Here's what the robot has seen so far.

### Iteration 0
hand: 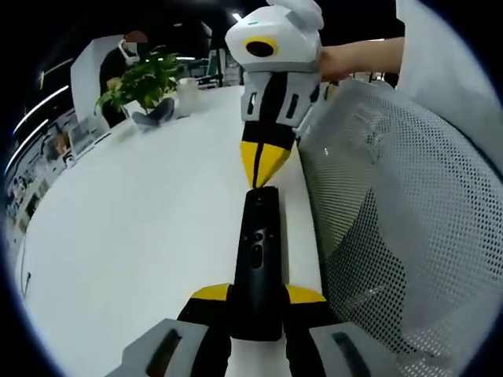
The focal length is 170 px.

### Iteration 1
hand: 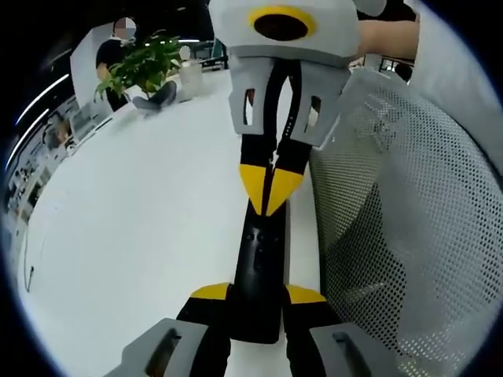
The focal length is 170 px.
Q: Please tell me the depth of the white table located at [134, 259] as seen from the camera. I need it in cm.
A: 13.4 centimeters.
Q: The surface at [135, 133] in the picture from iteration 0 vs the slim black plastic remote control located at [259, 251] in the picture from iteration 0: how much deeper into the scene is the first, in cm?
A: 32.1 centimeters.
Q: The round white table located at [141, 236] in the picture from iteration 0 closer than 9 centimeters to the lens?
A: No.
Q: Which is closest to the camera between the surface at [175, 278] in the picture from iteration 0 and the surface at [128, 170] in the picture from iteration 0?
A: The surface at [175, 278] in the picture from iteration 0.
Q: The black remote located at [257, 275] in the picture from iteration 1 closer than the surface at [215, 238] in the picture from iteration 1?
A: Yes.
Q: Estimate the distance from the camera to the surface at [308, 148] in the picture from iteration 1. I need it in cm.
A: 10.4 centimeters.
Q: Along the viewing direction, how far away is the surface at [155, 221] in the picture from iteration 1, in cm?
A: 16.5 centimeters.
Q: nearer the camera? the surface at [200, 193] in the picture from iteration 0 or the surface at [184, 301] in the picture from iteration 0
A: The surface at [184, 301] in the picture from iteration 0.
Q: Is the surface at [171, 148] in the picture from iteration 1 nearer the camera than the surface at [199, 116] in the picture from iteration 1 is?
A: Yes.
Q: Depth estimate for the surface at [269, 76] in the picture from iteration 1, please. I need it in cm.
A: 8.3 centimeters.
